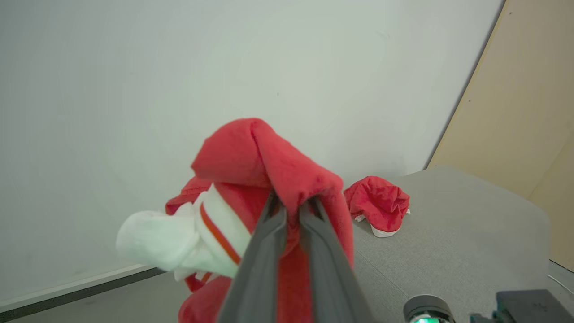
| the point at 348,177 farther than the point at 123,273 by (mm) | 471 |
| real distance the point at 353,152 to the point at 513,268 (mm) | 657 |
| sensor-to-point at 513,268 distance (mm) | 483 |
| measured depth of the point at 277,204 (mm) | 93 |
| sensor-to-point at 366,227 distance (mm) | 560 |
| depth reading for the point at 353,152 (mm) | 1010 |
